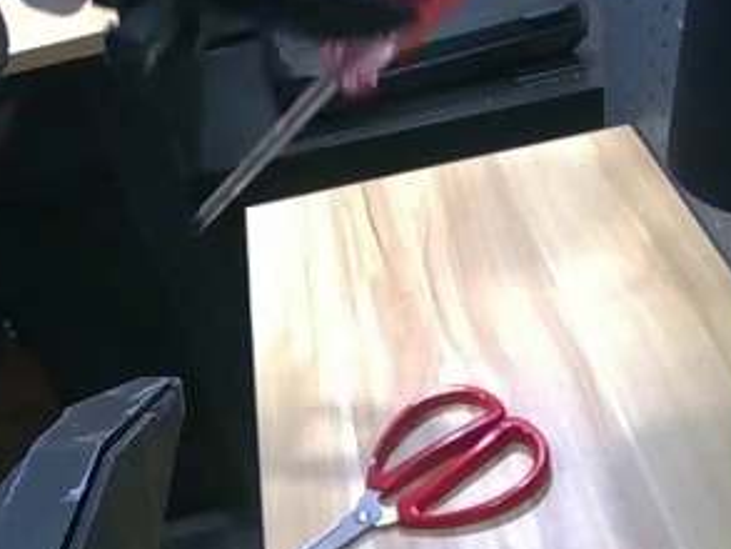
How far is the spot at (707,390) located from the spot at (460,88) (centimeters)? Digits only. 60.4
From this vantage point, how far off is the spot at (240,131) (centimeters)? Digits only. 104.6
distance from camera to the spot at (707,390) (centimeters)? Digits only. 51.1
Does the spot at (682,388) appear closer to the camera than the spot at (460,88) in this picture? Yes
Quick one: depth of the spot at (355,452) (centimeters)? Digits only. 52.0
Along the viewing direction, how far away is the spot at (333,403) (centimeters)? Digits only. 55.6
